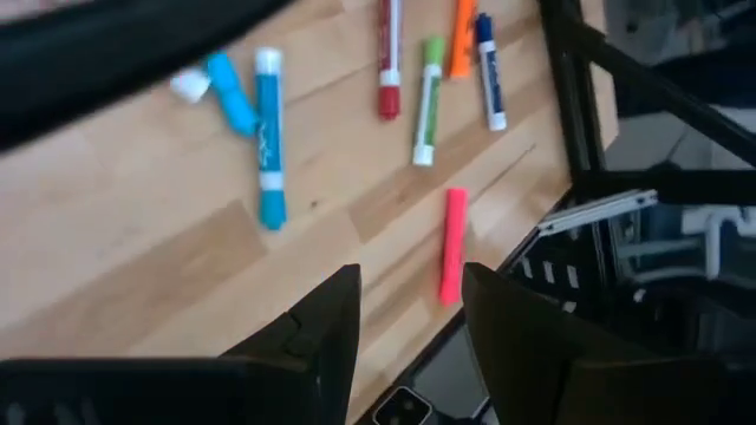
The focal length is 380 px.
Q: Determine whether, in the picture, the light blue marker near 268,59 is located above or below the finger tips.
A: The light blue marker near 268,59 appears above the finger tips in the picture.
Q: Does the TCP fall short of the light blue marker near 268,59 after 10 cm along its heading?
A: yes
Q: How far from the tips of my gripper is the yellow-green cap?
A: The separation between the fingertips and the yellow-green cap measures 30.5 cm.
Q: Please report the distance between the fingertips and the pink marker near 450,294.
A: Right now, the pink marker near 450,294 is 30.5 cm from the gripper tips.
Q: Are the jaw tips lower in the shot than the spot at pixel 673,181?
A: Yes.
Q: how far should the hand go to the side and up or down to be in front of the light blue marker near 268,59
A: The end effector points straight at the light blue marker near 268,59 after shifting 8.5 cm to the left and 6.7 cm up.
